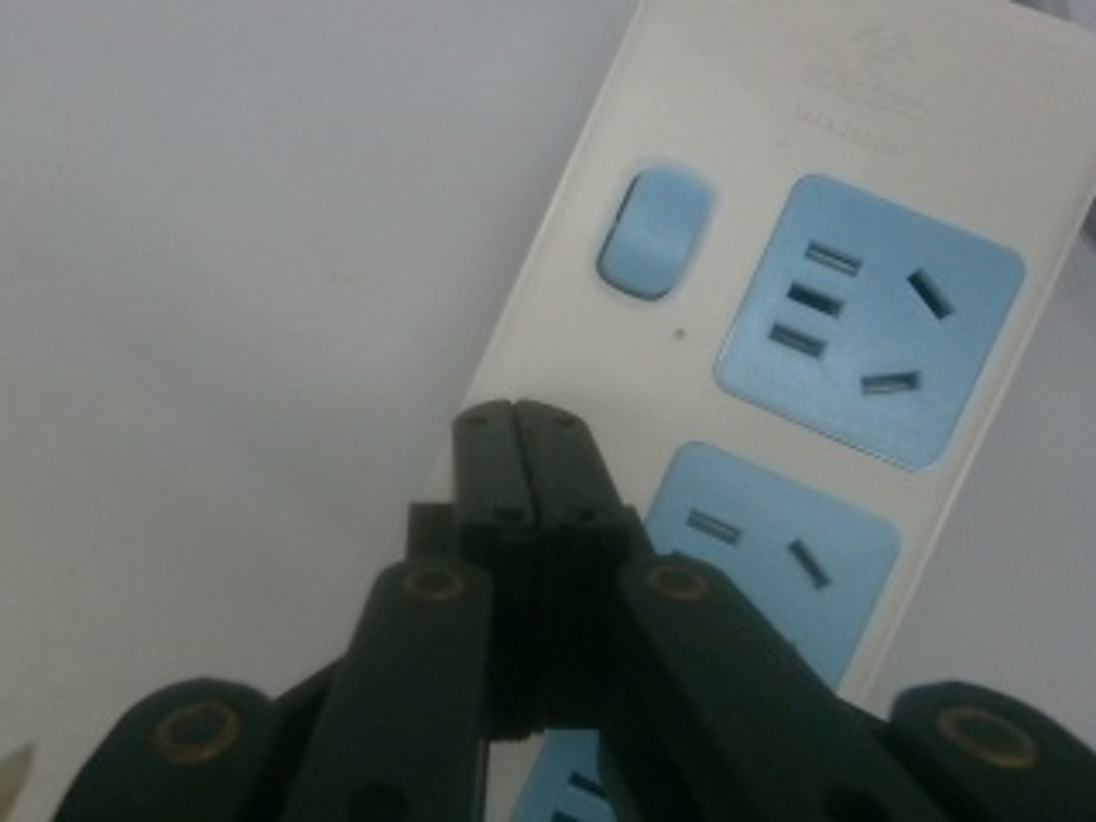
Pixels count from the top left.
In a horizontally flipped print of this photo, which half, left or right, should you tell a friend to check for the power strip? Left.
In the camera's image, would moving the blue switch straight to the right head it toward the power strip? Yes.
